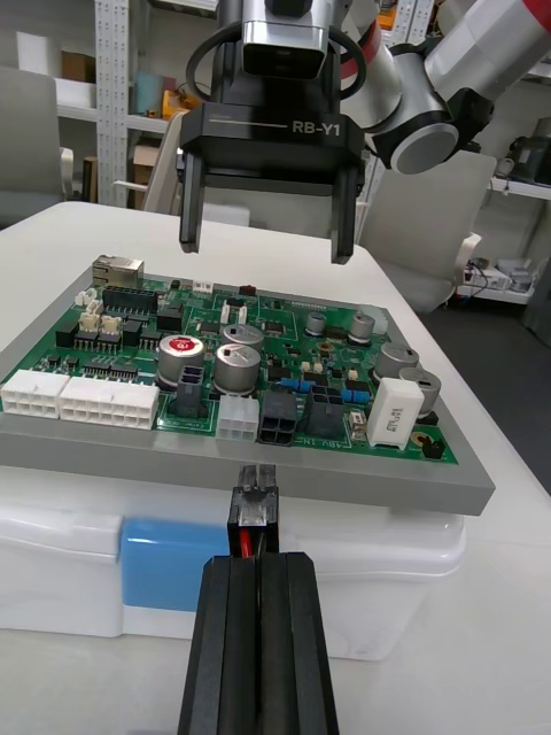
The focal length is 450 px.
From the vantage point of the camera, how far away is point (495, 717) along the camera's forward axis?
236mm

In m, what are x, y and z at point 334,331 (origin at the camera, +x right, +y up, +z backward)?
(0.034, 0.018, -0.242)

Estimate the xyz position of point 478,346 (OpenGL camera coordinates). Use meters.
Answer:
(1.318, 0.124, -2.867)

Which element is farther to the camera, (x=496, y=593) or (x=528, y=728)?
(x=496, y=593)

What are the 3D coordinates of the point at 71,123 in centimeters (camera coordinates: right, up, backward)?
(-117.4, 142.4, -261.9)

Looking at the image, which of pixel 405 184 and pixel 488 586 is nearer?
pixel 488 586

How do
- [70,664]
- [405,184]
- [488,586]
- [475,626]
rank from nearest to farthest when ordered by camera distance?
[70,664]
[475,626]
[488,586]
[405,184]

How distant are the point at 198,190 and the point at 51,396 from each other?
181 mm

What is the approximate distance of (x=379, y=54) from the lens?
35.0cm

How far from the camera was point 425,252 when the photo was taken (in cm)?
186.1

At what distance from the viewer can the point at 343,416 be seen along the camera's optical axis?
0.182 meters

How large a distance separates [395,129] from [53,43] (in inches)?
115.53

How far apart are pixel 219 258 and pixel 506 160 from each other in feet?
10.116

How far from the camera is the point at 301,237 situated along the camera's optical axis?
3.486 feet

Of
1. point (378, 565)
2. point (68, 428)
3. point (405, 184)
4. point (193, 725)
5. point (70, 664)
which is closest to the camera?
point (193, 725)

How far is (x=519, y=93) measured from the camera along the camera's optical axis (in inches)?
119.14

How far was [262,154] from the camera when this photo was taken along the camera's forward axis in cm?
28.2

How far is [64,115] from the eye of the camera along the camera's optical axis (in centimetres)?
250.0

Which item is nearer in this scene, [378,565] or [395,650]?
[378,565]

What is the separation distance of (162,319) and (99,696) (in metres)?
0.188

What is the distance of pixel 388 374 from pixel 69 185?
8.678 ft

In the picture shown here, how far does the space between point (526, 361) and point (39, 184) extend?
2954mm

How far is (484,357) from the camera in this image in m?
2.724
